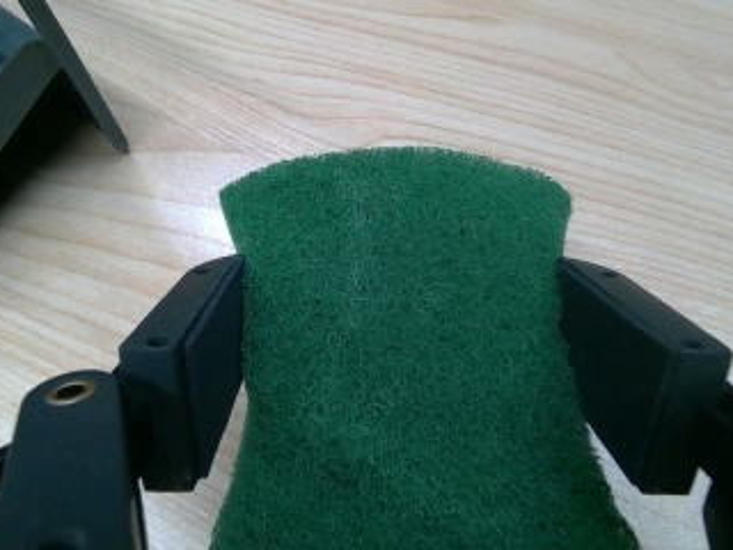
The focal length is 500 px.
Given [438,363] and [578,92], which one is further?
[578,92]

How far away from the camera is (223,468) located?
0.10 meters

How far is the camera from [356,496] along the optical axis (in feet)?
0.24

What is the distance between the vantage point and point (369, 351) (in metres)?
0.08

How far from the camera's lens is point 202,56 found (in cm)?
17.8

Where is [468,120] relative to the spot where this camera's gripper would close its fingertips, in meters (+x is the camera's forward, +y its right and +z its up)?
(0.050, 0.026, 0.057)

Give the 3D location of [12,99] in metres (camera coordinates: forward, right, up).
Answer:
(0.122, -0.088, 0.044)

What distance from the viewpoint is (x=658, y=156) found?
15.5 centimetres

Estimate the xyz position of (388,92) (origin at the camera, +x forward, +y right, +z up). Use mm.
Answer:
(169, 7, 62)

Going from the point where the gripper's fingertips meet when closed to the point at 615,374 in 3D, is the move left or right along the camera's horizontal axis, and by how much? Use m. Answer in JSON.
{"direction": "right", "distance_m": 0.031}

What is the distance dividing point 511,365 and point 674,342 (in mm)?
24

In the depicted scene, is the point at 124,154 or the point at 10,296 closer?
the point at 10,296

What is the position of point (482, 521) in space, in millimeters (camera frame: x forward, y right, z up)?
(72, 17, -36)

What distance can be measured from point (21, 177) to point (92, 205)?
0.03m

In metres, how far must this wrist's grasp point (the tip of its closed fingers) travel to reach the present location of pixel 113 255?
0.09

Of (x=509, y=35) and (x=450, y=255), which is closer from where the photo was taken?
(x=450, y=255)

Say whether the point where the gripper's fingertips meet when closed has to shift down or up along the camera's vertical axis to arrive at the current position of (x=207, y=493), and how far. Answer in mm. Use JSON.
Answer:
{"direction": "down", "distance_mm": 41}

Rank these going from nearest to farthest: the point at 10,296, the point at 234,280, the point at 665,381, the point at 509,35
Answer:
the point at 665,381 → the point at 234,280 → the point at 10,296 → the point at 509,35

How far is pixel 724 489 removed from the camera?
0.207ft

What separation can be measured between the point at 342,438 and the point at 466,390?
0.02m

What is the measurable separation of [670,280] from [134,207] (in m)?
0.15

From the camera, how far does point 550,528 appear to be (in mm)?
73

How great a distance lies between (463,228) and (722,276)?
0.09 m

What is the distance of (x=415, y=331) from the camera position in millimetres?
84

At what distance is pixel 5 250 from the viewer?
14.1cm

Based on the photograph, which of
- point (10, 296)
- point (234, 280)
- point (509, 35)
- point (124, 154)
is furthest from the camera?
point (509, 35)
